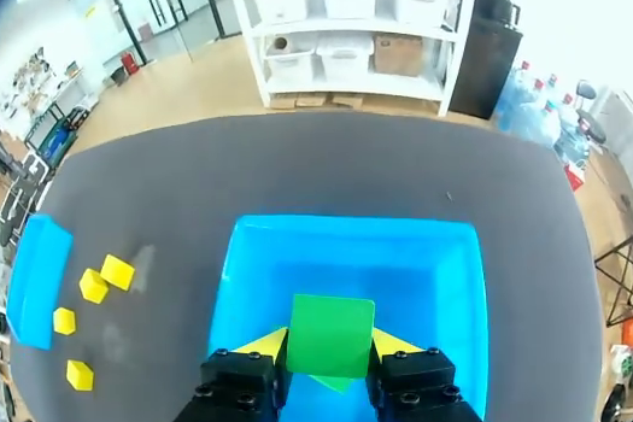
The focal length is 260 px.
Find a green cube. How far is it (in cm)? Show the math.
Position in the image: (330, 335)
Opposite edges: (289, 333), (370, 340)
Size in pixels = √((370 - 289)² + (340 - 333)²) = 81 px
True size ≈ 3.4 cm
Distance = focal length × true size / size in pixels = 260 × 3.4 / 81 = 10.9 cm
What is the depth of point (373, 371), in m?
0.094
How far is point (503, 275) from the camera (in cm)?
21.2
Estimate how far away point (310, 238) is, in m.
0.172
